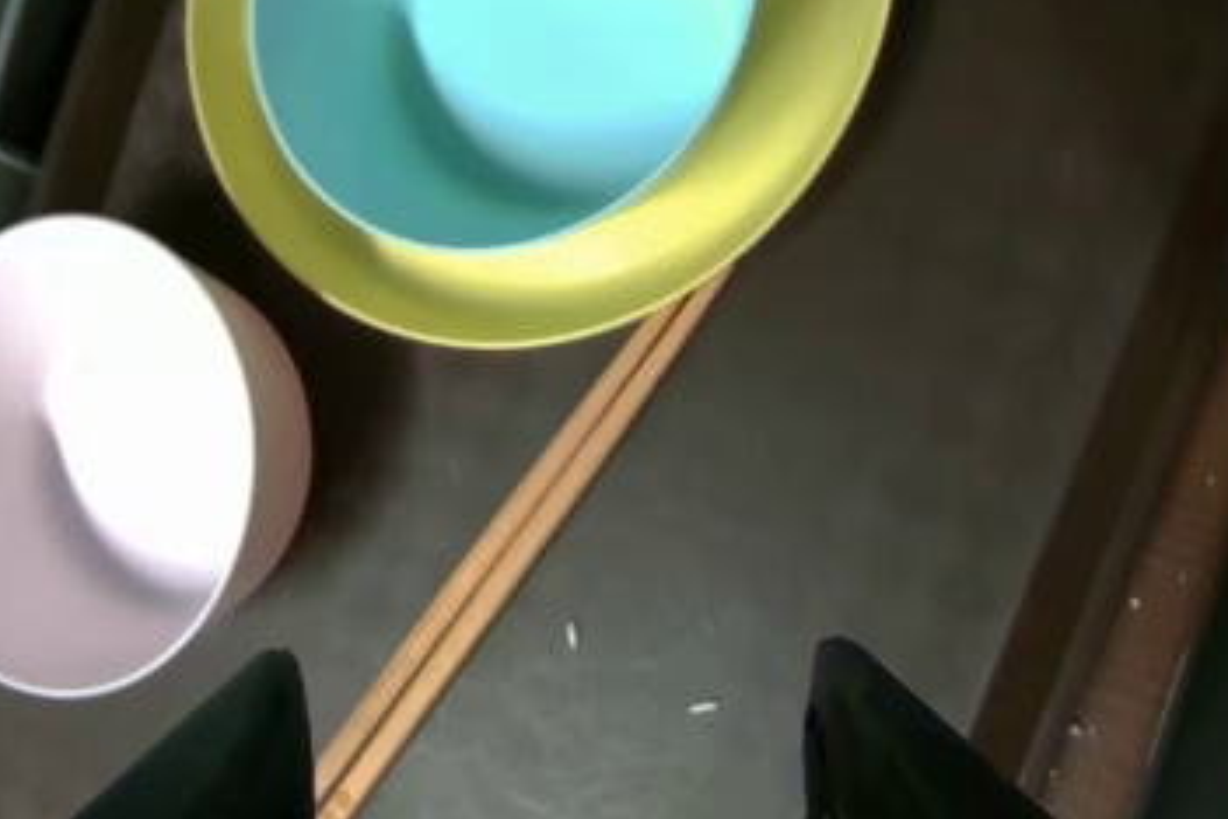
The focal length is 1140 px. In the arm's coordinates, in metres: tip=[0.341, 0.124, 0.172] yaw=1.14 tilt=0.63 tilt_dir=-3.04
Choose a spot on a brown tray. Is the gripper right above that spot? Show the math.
Brown tray: at (890, 460)
Spot straight below the gripper: (806, 553)
Gap right in the picture ≈ 0.020 m
Gap up in the picture ≈ 0.022 m
Picture right, in the arm's axes = (cos(yaw), sin(yaw)) = (cos(1.14), sin(1.14)) = (0.418, 0.909)
Picture up, in the arm's axes = (-sin(yaw), cos(yaw)) = (-0.909, 0.418)
Move = gap right × picture right + gap up × picture up = 0.020 × (0.418, 0.909) + 0.022 × (-0.909, 0.418) = (-0.012, 0.027) m
Goal = tip + move = (0.341, 0.124) + (-0.012, 0.027) = (0.329, 0.151) m
Distance to move = √((-0.012)² + 0.027²) = 0.030 m
Lined up (within 0.02 m)? 0.030 ≥ 0.02, so no
